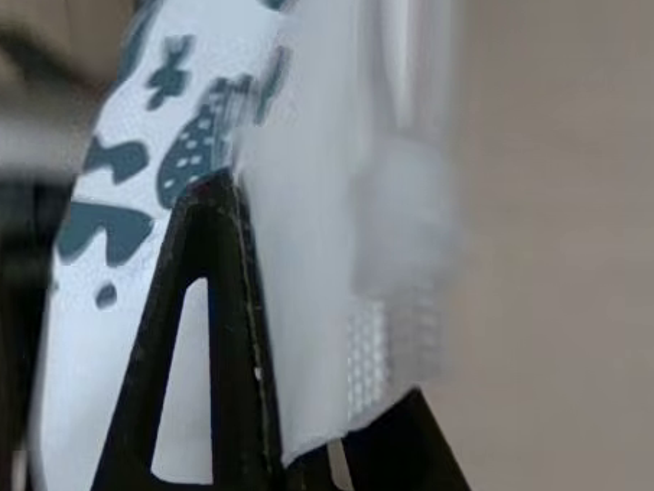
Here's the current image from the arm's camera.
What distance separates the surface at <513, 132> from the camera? 26.9 cm.
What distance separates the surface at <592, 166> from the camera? 27.0 cm.
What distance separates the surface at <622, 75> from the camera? 27.3 cm.
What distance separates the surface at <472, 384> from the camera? 26.3 cm.
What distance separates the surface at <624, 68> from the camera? 27.3 cm.
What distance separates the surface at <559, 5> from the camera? 27.3 cm.
